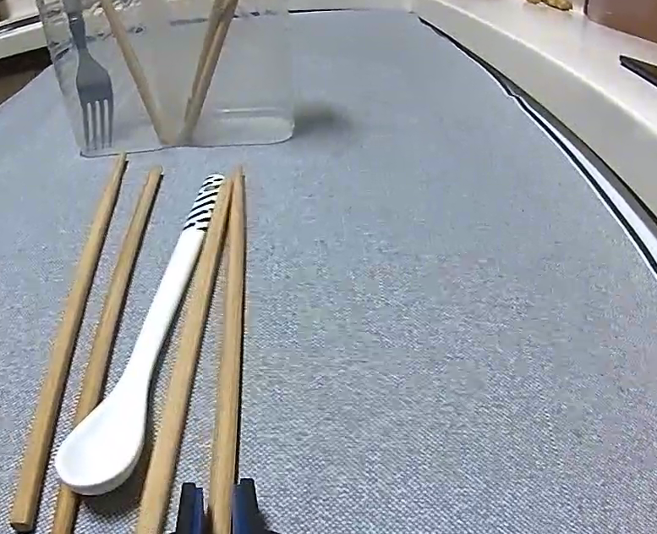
Q: Estimate the real-world distance between the spot at (x=390, y=368) and the spot at (x=517, y=194).
A: 5.6 in
Q: Is the spot at (x=445, y=272) nearer the camera than the spot at (x=227, y=367) is? Reply YES or NO.
A: NO
Q: What's the distance to the spot at (x=221, y=496) from the camera position?
A: 4.7 in
Q: Tell me the distance between the camera and the spot at (x=632, y=262).
A: 8.4 in
Q: What's the z-distance of the spot at (x=462, y=183) from the camera?
A: 10.3 in
